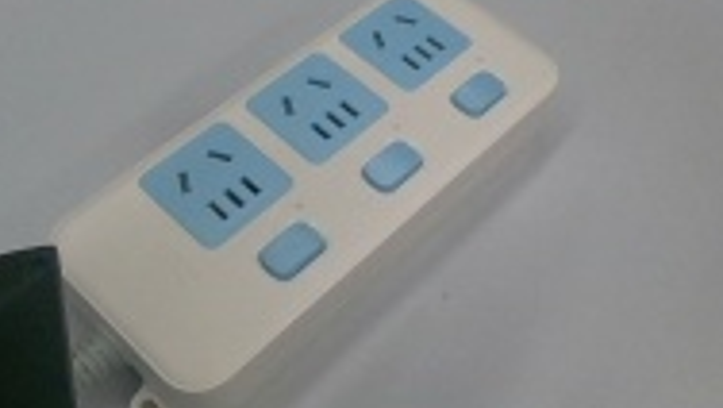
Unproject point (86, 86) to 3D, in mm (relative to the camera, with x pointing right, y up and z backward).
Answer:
(-98, 42, -304)

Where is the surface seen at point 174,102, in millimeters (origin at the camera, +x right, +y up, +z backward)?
(-66, 36, -302)

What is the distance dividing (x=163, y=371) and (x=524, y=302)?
11.5cm

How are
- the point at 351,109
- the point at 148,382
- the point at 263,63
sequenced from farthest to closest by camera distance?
the point at 263,63
the point at 351,109
the point at 148,382

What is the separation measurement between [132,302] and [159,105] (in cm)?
9.5

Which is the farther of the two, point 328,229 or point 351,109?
point 351,109

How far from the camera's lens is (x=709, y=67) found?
1.063 feet

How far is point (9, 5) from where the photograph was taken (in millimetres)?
323

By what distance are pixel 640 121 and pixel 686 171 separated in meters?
0.026

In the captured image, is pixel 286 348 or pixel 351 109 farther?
pixel 351 109

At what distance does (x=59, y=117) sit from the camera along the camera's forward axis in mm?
297

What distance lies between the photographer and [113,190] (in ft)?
0.814

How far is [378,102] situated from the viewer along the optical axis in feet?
0.883

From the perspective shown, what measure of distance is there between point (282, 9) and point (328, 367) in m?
0.148

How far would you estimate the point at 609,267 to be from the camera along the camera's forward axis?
0.901 ft

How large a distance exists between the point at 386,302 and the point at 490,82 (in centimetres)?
7.9

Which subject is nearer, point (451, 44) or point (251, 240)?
point (251, 240)

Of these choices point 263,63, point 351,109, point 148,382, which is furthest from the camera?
point 263,63

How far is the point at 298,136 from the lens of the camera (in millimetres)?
261

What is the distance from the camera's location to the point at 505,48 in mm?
285

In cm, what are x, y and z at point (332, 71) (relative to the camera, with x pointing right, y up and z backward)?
(-0.9, 4.3, -27.5)

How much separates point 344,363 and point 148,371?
0.059 metres

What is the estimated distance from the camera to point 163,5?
0.326 meters
